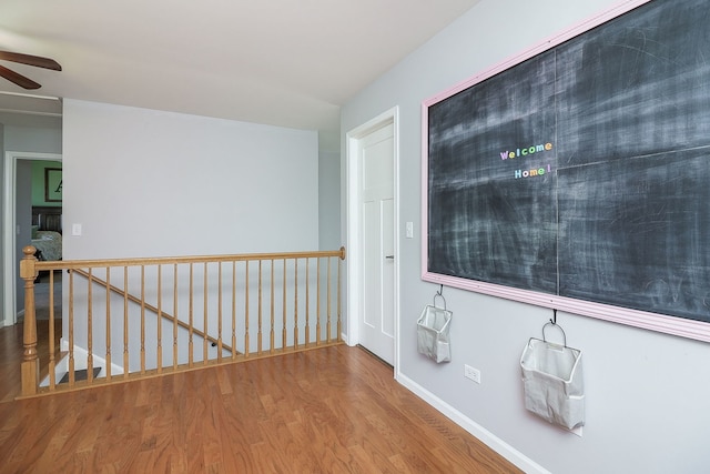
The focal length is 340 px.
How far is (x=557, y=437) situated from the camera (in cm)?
147

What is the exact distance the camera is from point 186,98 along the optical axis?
319 centimetres

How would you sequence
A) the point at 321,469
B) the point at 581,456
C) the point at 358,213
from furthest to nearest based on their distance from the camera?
the point at 358,213
the point at 321,469
the point at 581,456

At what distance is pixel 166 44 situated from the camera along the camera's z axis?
2234 millimetres

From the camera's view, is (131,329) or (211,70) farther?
(131,329)

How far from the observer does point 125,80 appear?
110 inches

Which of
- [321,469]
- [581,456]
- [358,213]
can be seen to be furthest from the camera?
[358,213]

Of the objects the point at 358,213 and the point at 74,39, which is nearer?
the point at 74,39

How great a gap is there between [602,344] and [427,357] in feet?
3.68

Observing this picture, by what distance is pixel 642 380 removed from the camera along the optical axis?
3.93ft

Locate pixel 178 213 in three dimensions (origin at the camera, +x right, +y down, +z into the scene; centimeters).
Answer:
(-192, -25, 369)

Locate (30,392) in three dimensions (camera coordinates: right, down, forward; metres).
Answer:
(-2.18, 1.04, 2.28)

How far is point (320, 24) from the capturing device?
6.64 feet

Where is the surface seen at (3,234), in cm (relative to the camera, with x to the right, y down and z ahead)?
(-410, -3, 397)

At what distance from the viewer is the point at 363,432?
75.3 inches

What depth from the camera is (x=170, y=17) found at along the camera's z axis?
6.36 feet

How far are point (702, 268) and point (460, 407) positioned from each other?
136cm

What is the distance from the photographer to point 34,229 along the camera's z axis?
721cm

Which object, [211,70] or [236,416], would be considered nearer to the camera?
[236,416]

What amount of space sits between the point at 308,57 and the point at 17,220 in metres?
4.47

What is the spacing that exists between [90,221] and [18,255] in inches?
83.1

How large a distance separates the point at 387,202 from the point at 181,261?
5.64 feet

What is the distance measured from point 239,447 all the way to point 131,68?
2.73m
